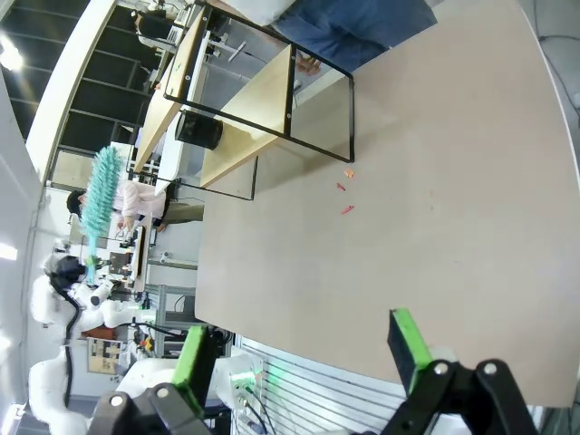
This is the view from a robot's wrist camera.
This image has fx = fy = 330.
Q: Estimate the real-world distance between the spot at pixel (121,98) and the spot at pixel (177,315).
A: They're about 4.57 m apart.
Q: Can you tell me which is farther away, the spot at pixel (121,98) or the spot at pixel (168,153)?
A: The spot at pixel (121,98) sits farther back.
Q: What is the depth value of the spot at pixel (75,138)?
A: It's 4.72 m away.
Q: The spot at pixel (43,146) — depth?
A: The depth is 4.21 m.
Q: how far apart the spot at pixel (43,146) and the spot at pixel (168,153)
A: Close to 3.89 m.
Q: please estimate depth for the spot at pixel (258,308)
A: Approximately 0.80 m.
